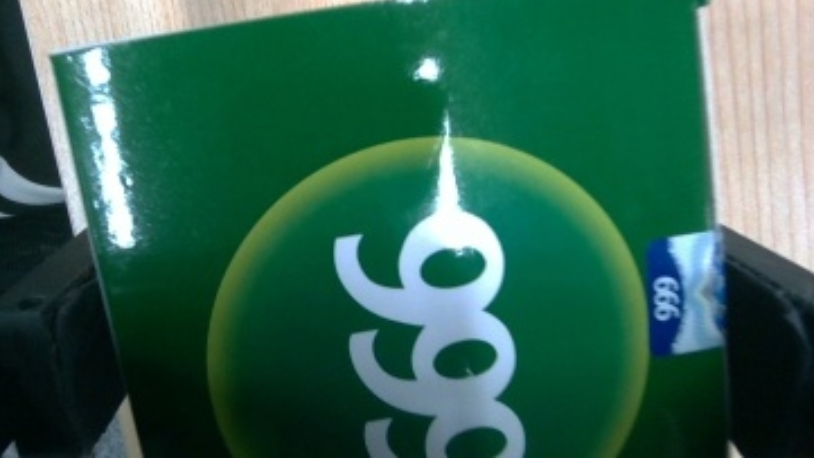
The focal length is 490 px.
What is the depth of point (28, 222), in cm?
25.3
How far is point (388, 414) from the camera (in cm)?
6.1
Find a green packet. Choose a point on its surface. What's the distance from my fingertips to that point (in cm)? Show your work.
Where the fingertips would meet: at (389, 215), depth ≈ 11.2 cm
Green packet: at (395, 177), depth ≈ 5.8 cm
Forward = object depth - fingertip depth = 5.8 - 11.2 = -5.4 cm
Right of the fingertips ≈ -0.4 cm
Down from the fingertips ≈ -0.8 cm
Distance = sqrt(forward^2 + right^2 + down^2) = sqrt((-5.4)^2 + (-0.4)^2 + (-0.8)^2) = 5.5 cm
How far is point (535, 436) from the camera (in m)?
0.061
